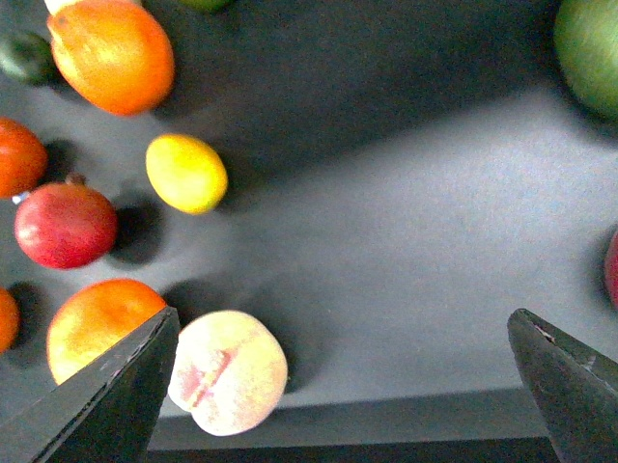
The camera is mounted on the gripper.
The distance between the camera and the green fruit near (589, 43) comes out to 8 inches.
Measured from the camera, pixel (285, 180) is 12 inches away.
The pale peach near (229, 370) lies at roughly 10 inches from the camera.
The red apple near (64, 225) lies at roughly 13 inches from the camera.
